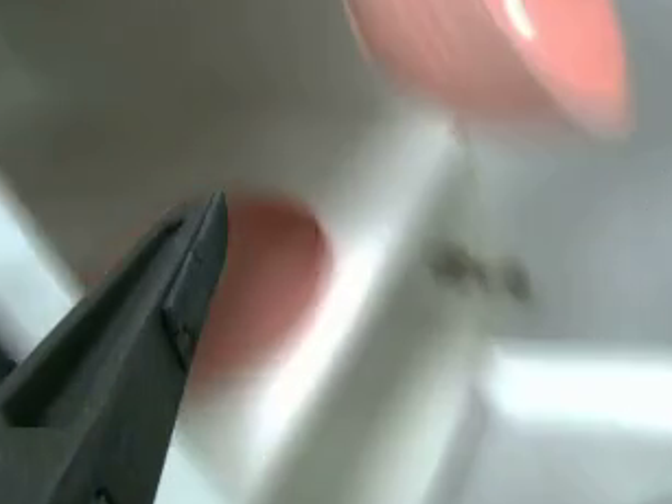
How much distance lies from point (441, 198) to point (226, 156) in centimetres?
20.1

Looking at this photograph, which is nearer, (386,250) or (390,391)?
(386,250)

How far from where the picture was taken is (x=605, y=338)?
75.6 centimetres

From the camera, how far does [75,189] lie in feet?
2.207

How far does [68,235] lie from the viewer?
0.624 meters

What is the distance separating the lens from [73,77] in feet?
2.684

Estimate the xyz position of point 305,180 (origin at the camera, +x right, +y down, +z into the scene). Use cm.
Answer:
(-2.3, -5.8, 61.0)

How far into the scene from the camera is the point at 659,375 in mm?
849

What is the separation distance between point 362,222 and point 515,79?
0.281 meters

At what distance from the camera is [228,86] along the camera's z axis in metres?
0.727

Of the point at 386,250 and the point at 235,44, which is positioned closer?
the point at 386,250

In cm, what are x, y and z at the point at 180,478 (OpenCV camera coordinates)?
(-6.6, 10.0, 33.3)

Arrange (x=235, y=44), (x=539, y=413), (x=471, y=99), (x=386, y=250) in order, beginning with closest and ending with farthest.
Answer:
(x=471, y=99) < (x=386, y=250) < (x=235, y=44) < (x=539, y=413)

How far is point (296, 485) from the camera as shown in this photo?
713 millimetres

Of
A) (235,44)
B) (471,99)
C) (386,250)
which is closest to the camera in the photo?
(471,99)

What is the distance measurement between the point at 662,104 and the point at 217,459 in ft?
1.402

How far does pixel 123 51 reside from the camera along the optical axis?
0.758 metres

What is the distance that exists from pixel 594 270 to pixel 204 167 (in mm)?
383

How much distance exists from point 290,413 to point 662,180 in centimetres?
38.6

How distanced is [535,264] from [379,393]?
21.5 centimetres

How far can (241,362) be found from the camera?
1.571ft

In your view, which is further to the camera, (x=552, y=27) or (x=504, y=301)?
(x=504, y=301)

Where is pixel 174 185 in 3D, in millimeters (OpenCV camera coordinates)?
(-134, -56, 646)
